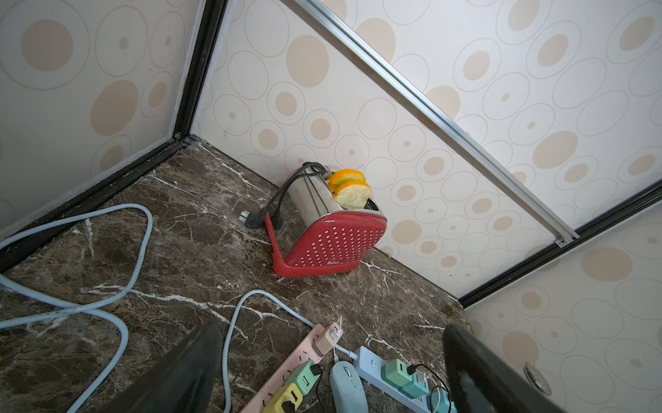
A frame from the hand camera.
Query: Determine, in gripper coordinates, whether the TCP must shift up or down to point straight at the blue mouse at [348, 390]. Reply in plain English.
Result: To aim directly at the blue mouse at [348, 390], the end effector must shift, in its own frame, down.
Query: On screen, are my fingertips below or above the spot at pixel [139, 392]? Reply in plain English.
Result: In the camera image, the fingertips are above the spot at pixel [139, 392].
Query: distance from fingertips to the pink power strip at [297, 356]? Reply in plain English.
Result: Distance from the claw tips to the pink power strip at [297, 356] is estimated at 36 cm.
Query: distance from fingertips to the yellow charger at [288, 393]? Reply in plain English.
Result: Distance from the claw tips to the yellow charger at [288, 393] is estimated at 29 cm.
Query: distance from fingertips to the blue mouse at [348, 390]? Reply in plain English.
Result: Distance from the claw tips to the blue mouse at [348, 390] is estimated at 40 cm.
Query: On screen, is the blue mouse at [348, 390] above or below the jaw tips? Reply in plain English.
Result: The blue mouse at [348, 390] appears below the jaw tips in the image.
